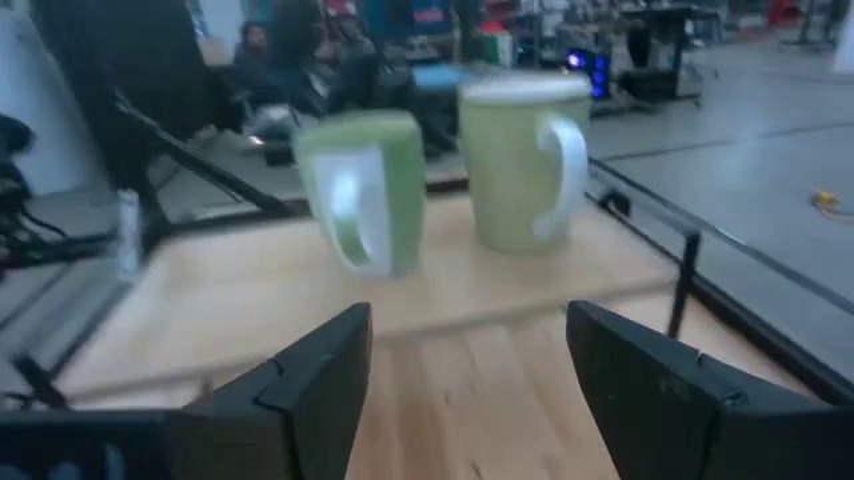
The gripper lines up with the handle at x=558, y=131 by moving to the right.
camera-frame move from the green mug at x=523, y=108 to the handle at x=558, y=131: 2.0 cm right, 1.6 cm down and 0.7 cm back
